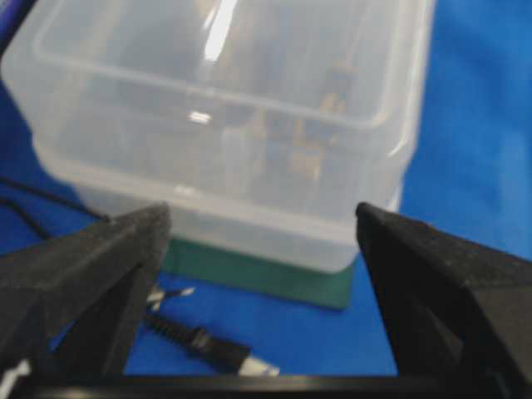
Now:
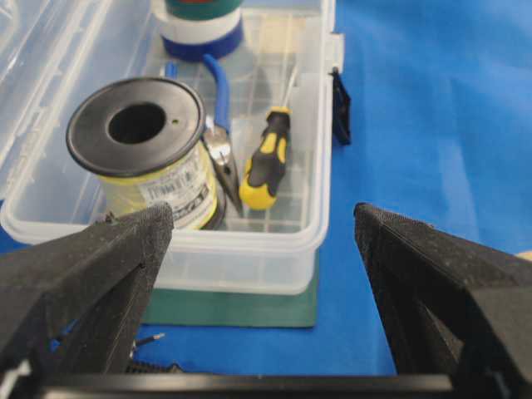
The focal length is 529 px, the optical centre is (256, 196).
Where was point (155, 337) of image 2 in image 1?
[183, 291]
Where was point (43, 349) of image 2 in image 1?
on the gripper
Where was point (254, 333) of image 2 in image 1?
[284, 305]
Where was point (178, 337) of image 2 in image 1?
[206, 295]
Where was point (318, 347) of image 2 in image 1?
[347, 330]
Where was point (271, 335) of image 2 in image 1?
[301, 310]
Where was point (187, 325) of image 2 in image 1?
[217, 285]
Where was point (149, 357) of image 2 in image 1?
[175, 312]
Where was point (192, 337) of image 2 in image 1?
[221, 298]
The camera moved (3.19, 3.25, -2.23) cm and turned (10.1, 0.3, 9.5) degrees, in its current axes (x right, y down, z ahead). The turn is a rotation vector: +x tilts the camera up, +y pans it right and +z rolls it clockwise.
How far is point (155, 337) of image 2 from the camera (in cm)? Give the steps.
Match in image 1: (183, 291)
Lens distortion: small
Corrected for the turn = (183, 291) rotated by (-10.1, -0.3, -9.5) degrees = (202, 403)
Parallax in y = 403 - 337 = 66 px
Pixels from centre = 403 - 196 = 207 px
Depth = (focal length * move down - pixels from centre * move ahead) / parallax = (529 * 3.25 - 207 * (-2.23)) / 66 = (1719.25 - (-461.61)) / 66 = 2180.86 / 66 = 33.0 cm
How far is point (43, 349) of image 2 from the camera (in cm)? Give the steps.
Match in image 1: it moves with the camera, so can't triangulate
Depth ≈ 9.0 cm
